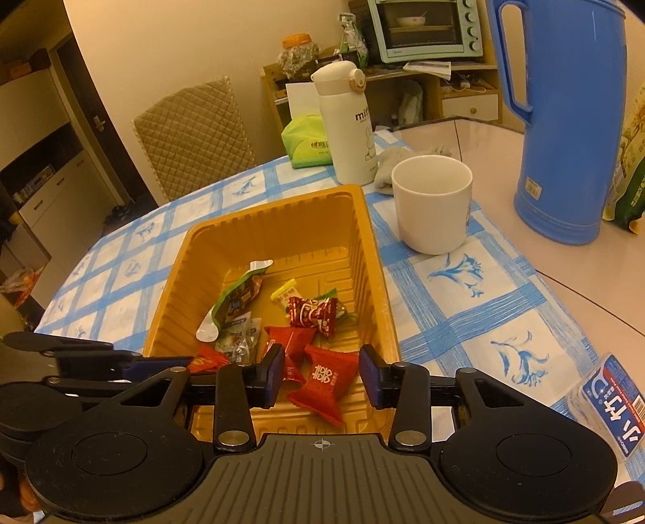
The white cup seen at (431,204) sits 26 cm from the camera.
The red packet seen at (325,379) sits 22 cm from the camera.
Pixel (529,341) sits 22 cm from the camera.
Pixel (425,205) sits 26 cm from the camera.
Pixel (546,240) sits 28 cm from the camera.
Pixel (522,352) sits 21 cm from the camera.
